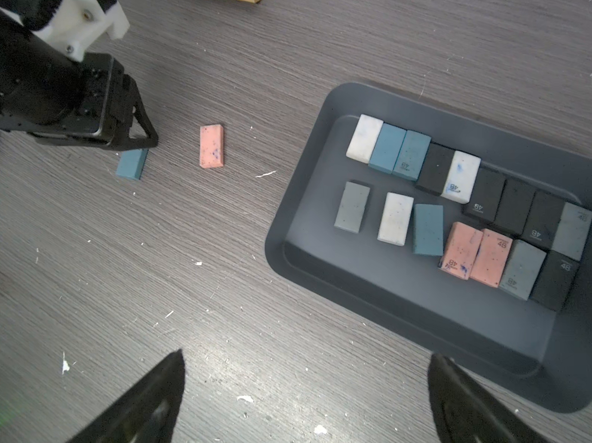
I need the width of the white eraser at <399, 204>.
[A] 1.2 cm
[B] 0.5 cm
[C] 2.6 cm
[D] 0.3 cm
[C]
How much does the white eraser at <399, 204> measure along its longest side?
[A] 4.5 cm
[B] 3.1 cm
[A]
